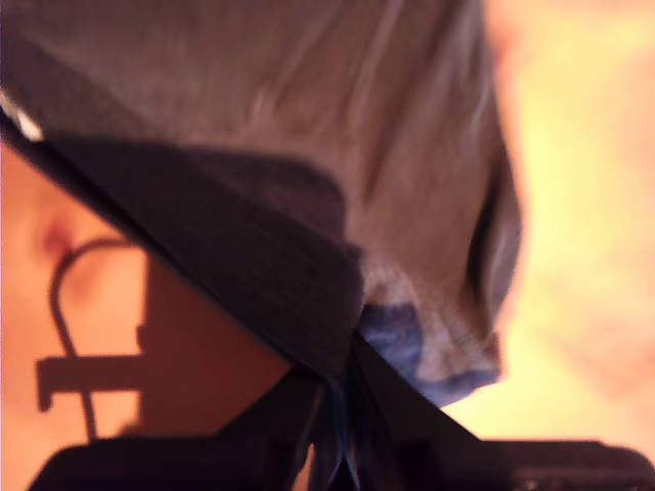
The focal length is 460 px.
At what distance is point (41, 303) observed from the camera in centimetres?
18.2

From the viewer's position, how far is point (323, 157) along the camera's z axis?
199 mm

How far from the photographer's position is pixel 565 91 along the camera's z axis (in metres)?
0.201

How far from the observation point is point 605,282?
0.196 meters

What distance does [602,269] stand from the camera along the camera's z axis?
0.197 m

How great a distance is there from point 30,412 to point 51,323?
0.035 metres

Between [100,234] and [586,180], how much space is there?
0.202 meters

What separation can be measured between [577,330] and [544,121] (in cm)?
9.0

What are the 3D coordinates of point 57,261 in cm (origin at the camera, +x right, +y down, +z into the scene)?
(-10.8, 0.6, 18.3)

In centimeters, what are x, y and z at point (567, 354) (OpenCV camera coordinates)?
(9.7, 4.5, 19.3)

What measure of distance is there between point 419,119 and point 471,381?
11.2 cm

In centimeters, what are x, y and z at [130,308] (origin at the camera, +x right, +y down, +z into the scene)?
(-8.0, 2.5, 18.4)

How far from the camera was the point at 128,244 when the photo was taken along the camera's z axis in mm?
187

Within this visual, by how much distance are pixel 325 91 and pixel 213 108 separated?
0.160ft

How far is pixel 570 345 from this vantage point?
0.636 feet

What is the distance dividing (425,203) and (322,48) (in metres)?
0.080

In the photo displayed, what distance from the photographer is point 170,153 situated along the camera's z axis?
0.636 feet

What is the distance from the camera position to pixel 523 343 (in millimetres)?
193
